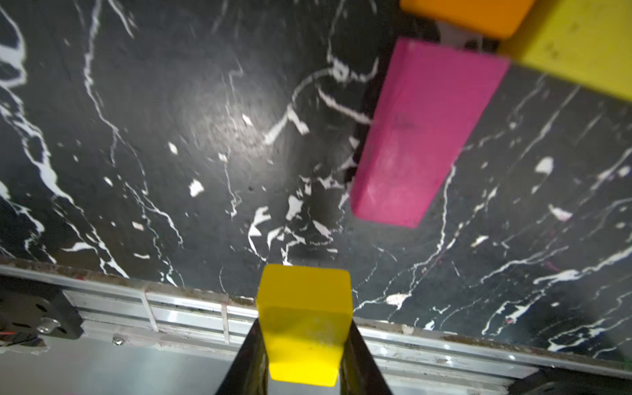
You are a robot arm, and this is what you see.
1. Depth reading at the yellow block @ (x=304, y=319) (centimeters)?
~6.9 centimetres
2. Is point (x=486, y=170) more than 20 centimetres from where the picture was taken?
nope
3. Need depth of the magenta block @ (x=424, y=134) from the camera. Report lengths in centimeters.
~7.6 centimetres
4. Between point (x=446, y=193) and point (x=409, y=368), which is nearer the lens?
point (x=446, y=193)
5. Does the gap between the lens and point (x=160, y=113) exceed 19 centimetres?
nope
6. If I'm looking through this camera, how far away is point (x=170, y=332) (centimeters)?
~20.0 centimetres
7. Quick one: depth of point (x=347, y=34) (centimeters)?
~7.4 centimetres
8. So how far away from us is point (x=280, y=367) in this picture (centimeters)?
~9.0 centimetres
